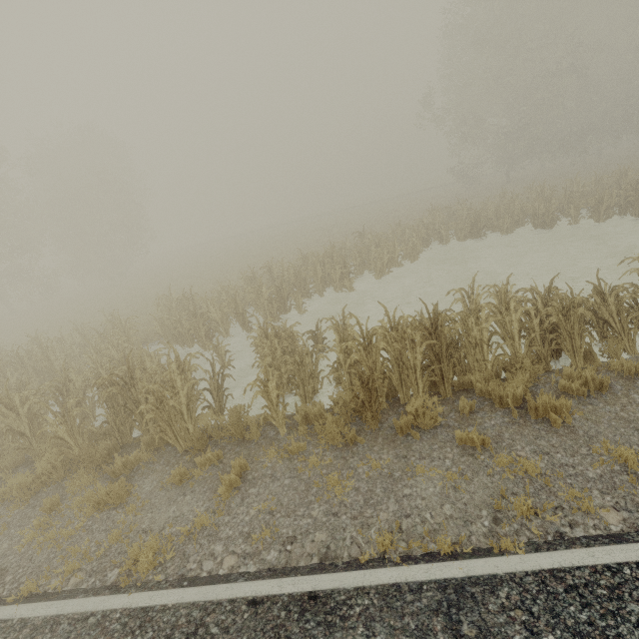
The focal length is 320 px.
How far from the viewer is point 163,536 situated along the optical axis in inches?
191

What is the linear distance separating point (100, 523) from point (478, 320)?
789 cm

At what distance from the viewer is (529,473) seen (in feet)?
14.3

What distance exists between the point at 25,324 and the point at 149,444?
25.6m

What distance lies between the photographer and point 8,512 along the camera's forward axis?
6.19 metres

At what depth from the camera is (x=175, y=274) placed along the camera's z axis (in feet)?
97.5

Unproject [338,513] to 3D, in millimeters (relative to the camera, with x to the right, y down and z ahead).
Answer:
(276, 2752, 4527)

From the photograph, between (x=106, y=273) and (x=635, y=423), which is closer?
(x=635, y=423)

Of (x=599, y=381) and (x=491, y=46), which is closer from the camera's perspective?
(x=599, y=381)

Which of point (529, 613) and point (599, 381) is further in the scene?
point (599, 381)

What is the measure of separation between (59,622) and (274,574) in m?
2.71

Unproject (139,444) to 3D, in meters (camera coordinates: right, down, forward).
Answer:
(-4.09, 2.84, 7.25)

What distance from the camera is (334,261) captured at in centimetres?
1427

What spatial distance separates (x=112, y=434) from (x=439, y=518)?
707 cm

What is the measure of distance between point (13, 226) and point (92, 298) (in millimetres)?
7611

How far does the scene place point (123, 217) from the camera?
31062mm

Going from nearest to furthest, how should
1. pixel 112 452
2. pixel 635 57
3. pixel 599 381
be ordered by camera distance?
1. pixel 599 381
2. pixel 112 452
3. pixel 635 57

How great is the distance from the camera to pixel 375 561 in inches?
149

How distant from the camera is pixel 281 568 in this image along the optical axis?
3.99 metres

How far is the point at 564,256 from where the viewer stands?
1362 centimetres

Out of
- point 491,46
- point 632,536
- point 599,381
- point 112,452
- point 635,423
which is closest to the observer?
point 632,536

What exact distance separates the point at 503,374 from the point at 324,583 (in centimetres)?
606
